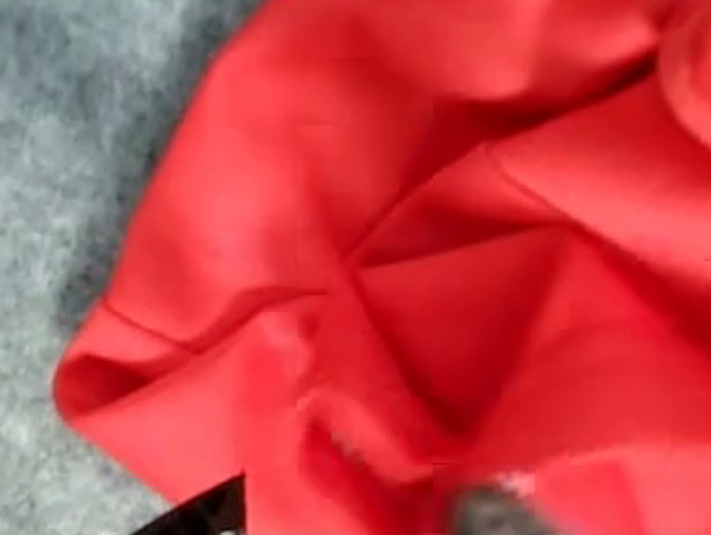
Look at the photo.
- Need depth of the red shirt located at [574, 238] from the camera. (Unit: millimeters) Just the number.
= 130
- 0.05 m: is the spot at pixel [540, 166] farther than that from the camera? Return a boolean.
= True
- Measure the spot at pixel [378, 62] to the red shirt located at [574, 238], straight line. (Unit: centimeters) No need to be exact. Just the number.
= 3
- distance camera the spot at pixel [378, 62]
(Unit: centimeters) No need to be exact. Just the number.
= 13
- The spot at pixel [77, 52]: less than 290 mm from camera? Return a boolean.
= True
